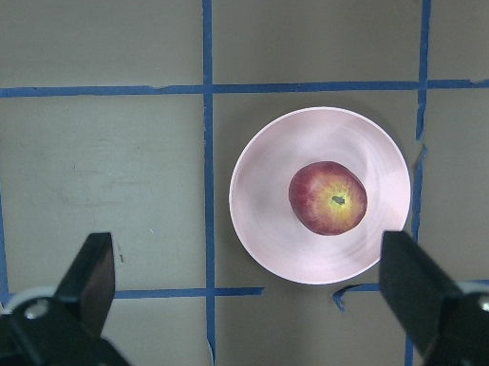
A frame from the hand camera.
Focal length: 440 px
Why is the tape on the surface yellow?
It isn't yellow; the tape is blue.
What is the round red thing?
The round red thing is an apple.
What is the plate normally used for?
It is normally used for serving or holding food.
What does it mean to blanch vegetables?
Boil briefly, then cool in ice water.
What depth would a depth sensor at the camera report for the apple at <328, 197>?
About 43.2 centimetres.
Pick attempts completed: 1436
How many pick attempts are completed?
1436 pick attempts have been completed.
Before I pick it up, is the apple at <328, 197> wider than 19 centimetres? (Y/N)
N.
